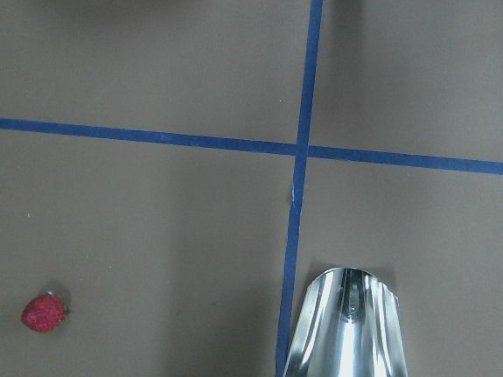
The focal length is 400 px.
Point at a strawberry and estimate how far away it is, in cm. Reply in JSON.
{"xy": [43, 313], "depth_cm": 33.5}
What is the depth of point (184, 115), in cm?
35.3
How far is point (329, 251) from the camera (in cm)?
33.7
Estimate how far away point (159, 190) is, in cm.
35.3
